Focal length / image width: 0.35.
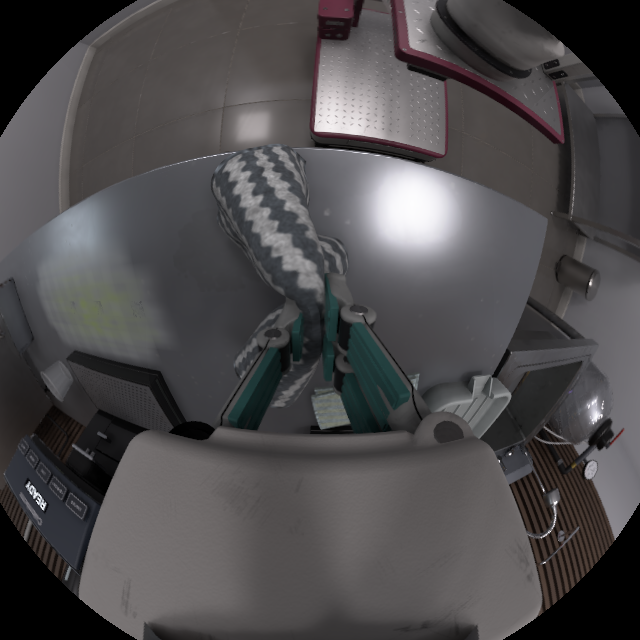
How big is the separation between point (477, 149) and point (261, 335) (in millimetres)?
1401

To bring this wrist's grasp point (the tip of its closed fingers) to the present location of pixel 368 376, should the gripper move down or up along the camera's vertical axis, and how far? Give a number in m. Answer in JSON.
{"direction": "down", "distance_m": 0.020}

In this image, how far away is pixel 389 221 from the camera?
0.631 ft

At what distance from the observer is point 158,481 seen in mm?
24

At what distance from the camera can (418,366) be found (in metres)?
0.282

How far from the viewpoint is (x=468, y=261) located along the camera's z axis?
0.683ft

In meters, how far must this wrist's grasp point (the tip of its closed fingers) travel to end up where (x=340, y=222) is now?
0.112

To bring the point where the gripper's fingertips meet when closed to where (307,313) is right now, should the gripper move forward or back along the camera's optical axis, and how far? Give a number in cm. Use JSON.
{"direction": "back", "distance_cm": 1.9}

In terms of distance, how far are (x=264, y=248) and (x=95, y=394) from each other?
0.557 metres

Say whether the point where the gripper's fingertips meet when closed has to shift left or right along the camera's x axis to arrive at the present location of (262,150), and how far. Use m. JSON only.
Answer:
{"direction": "left", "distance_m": 0.033}

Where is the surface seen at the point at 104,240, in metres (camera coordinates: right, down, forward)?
(-0.291, -0.107, 0.184)

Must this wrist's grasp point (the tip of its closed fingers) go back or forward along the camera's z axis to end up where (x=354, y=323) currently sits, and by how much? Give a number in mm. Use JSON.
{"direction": "back", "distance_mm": 49}

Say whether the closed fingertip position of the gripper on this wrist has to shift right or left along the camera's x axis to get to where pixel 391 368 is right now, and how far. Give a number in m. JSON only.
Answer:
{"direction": "right", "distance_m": 0.024}

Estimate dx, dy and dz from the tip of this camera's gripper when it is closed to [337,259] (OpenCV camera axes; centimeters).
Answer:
(1.5, -4.0, 1.8)

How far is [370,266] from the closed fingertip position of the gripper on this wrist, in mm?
113

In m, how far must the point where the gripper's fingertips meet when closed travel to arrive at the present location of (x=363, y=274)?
0.110

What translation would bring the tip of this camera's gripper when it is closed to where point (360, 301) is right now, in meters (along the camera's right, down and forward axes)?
(0.047, -0.018, 0.104)

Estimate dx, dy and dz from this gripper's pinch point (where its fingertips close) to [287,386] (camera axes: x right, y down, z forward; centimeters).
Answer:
(-1.9, 4.8, 1.8)

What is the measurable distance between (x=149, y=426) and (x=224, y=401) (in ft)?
0.714

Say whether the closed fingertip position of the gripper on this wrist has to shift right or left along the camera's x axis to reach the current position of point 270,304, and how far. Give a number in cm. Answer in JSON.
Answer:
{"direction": "left", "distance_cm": 5.0}
